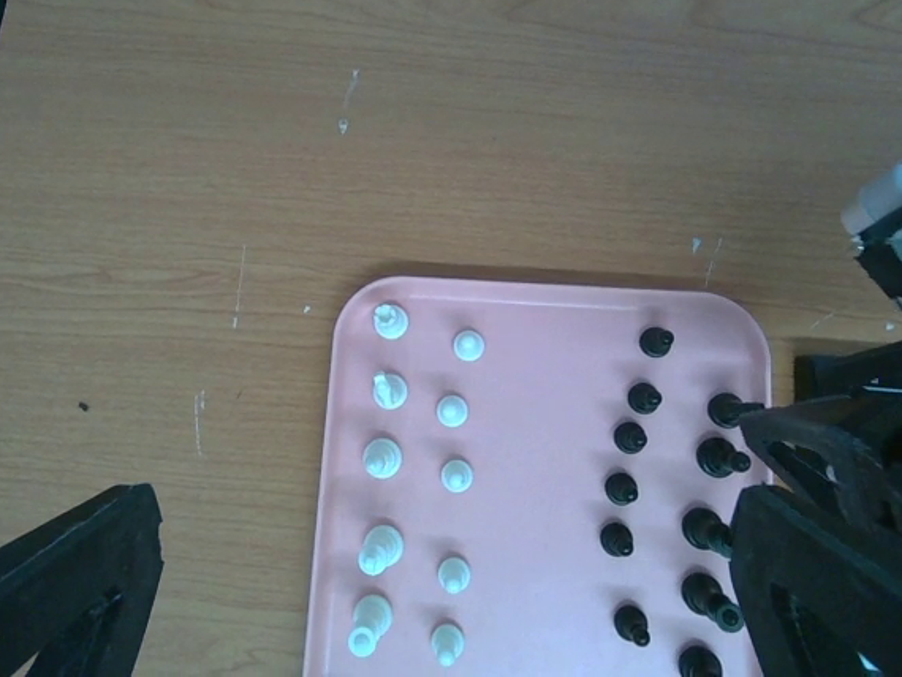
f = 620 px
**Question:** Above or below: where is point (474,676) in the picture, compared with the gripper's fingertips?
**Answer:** below

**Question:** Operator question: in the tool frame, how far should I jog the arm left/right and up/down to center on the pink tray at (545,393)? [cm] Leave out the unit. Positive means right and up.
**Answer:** (5.1, -10.6)

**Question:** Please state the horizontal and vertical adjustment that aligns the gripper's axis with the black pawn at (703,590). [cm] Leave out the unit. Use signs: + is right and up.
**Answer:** (12.3, -17.7)

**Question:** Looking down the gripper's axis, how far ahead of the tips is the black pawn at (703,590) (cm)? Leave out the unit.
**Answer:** 13.6

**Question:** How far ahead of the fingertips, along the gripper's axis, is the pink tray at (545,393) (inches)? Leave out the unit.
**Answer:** 7.8

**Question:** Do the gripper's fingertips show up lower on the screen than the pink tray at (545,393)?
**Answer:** yes

